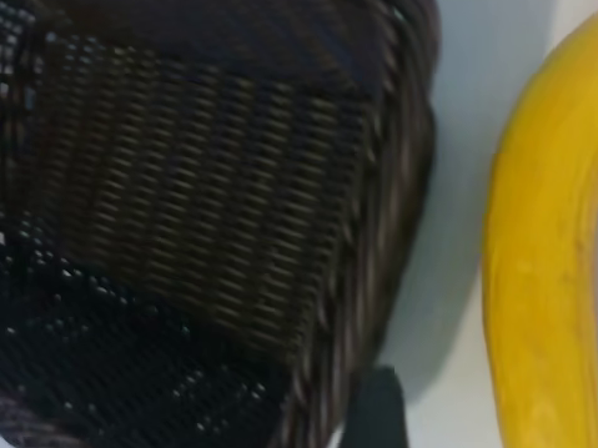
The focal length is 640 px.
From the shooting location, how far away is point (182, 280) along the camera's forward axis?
329 mm

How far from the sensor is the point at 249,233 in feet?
1.027

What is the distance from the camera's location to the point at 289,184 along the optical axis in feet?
1.002

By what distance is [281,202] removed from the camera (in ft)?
1.006

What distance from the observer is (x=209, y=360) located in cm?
31.2

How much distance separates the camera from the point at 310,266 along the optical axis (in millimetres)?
297

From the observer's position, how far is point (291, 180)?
30.5 centimetres

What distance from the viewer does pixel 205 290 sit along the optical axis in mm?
322

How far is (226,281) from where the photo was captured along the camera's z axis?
31.6 cm
